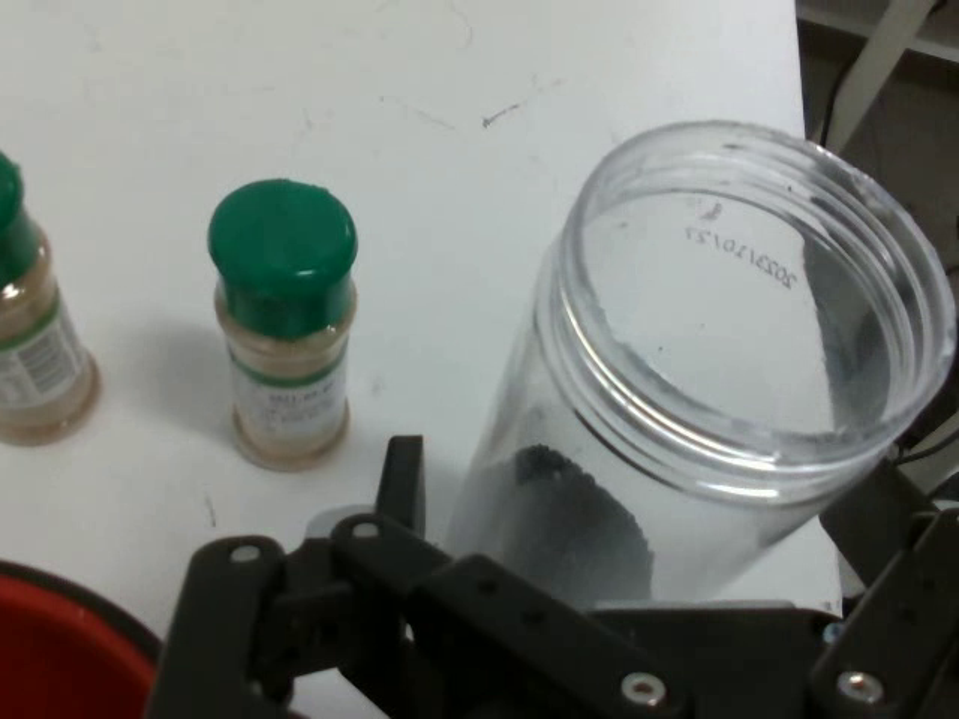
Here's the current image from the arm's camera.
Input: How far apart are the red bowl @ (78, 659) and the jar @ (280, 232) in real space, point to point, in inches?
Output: 4.4
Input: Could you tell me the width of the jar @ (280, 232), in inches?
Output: 1.3
